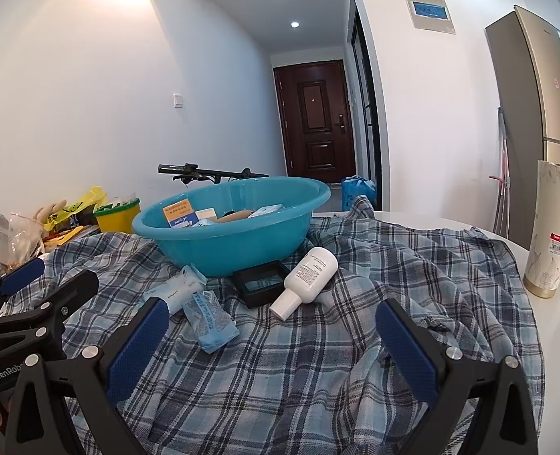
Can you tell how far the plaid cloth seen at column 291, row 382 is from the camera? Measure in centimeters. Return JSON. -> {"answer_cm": 18}
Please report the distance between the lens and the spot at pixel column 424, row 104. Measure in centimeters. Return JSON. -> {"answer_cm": 122}
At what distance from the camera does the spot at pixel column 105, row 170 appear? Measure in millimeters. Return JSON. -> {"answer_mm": 854}
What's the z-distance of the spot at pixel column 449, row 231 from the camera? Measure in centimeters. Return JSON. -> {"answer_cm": 39}
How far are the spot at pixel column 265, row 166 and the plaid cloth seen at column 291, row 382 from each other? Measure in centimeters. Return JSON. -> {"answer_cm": 311}
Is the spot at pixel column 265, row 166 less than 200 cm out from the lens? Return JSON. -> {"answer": false}
